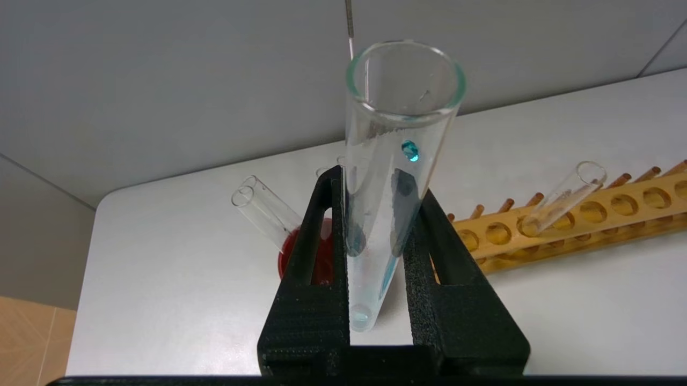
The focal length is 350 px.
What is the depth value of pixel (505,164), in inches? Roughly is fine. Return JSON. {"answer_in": 17}
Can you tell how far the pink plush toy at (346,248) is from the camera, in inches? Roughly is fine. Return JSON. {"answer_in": null}
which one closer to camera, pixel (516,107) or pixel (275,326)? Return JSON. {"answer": "pixel (275,326)"}
